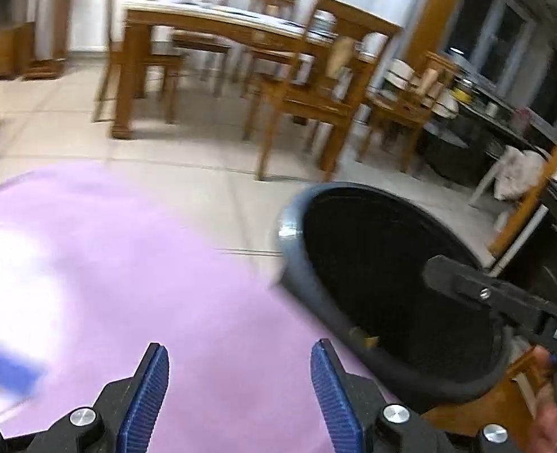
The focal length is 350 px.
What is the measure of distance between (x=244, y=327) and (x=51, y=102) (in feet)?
8.134

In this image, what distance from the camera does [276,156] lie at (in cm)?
215.4

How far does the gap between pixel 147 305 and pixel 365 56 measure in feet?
5.799

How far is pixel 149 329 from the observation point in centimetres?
19.0

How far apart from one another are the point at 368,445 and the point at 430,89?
2.917 metres

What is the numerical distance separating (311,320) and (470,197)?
10.849ft

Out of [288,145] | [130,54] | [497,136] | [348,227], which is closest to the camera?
[348,227]

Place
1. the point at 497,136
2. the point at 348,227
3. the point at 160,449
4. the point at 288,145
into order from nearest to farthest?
the point at 160,449
the point at 348,227
the point at 288,145
the point at 497,136

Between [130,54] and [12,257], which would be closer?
[12,257]

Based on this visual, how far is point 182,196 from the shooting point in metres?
1.543

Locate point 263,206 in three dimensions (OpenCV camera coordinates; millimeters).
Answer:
(-72, -95, 1684)

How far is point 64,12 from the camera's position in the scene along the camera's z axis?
212.5cm

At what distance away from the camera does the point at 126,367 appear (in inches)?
6.60

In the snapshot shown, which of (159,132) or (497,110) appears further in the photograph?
(497,110)

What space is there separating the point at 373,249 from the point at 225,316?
0.282 meters

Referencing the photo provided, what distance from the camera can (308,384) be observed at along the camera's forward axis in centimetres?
19.5

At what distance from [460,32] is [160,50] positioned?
138.33 inches

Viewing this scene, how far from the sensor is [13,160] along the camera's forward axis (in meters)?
1.364

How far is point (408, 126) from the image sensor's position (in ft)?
8.426

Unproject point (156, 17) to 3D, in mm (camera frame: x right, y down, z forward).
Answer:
(-541, -1014, 1382)

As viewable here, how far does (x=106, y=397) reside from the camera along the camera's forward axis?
78 mm

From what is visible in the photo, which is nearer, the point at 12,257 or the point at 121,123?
the point at 12,257

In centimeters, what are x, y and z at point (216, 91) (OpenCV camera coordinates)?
(-48.7, -112.4, 272.5)
